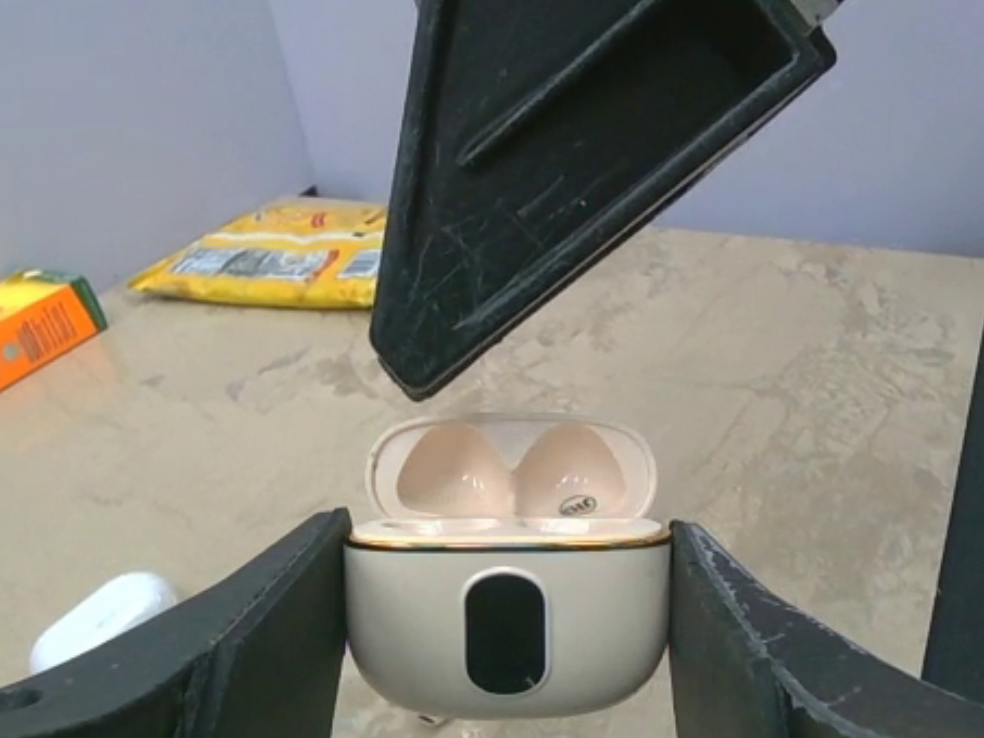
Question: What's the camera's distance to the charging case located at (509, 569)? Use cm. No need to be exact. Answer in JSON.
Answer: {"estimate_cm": 13}

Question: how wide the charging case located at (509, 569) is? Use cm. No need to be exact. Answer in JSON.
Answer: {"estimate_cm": 5}

